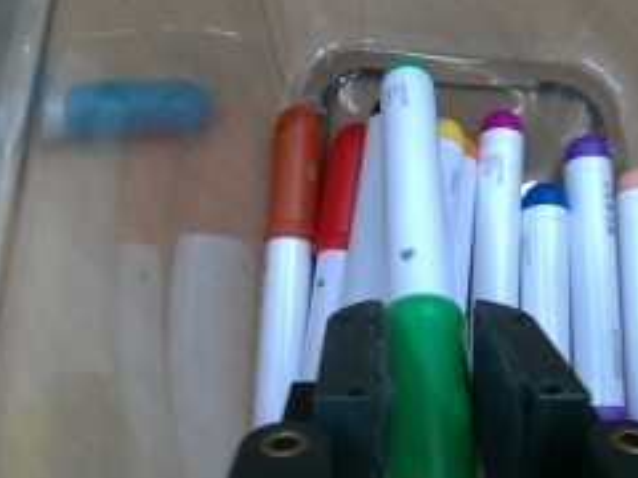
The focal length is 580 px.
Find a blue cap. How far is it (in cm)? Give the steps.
Location: (123, 107)
Endpoints: (65, 108), (208, 108)
Size in the image = 208 - 65 = 143 px
Physical size ≈ 4.5 cm
Distance = focal length · physical size / size in the image = 580 · 4.5 / 143 = 18.3 cm
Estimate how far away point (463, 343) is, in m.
0.099
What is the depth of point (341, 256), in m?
0.168
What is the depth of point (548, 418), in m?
0.071
